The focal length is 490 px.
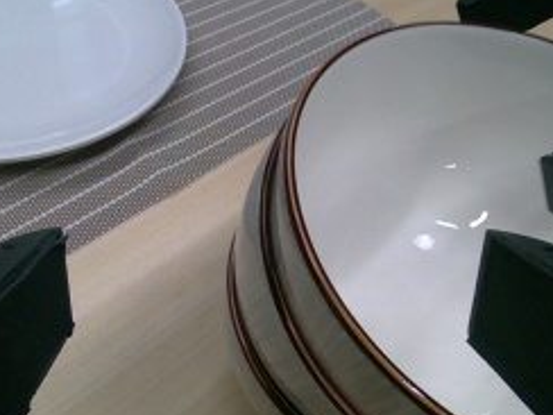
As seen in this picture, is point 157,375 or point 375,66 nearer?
point 375,66

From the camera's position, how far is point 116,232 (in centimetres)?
22.3

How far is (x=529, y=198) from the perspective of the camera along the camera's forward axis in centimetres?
16.7

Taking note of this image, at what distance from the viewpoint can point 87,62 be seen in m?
0.280

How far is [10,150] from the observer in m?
0.216

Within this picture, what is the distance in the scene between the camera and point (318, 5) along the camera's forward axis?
1.220 ft

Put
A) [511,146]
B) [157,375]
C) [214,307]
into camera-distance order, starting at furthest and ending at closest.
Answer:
1. [214,307]
2. [157,375]
3. [511,146]

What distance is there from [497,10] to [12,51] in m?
0.247

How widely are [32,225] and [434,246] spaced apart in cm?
17.0

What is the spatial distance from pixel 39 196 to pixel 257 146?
0.381 ft

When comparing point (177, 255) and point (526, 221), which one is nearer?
point (526, 221)

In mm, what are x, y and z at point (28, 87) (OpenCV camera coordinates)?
(-136, -66, 258)

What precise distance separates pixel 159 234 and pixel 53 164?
2.66 inches

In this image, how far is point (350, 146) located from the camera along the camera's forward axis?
14.8 cm

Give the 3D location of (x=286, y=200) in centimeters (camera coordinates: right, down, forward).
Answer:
(0.2, -0.1, 9.3)

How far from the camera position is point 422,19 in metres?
0.386

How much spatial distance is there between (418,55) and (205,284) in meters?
0.127

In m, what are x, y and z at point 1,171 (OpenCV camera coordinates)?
(-0.135, -0.018, 0.229)

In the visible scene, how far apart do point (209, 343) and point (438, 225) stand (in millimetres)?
100

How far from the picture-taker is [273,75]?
31.3 centimetres

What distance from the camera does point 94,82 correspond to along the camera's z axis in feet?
0.888

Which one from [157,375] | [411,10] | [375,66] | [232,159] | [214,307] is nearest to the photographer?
[375,66]

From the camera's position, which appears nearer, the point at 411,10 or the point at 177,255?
the point at 177,255
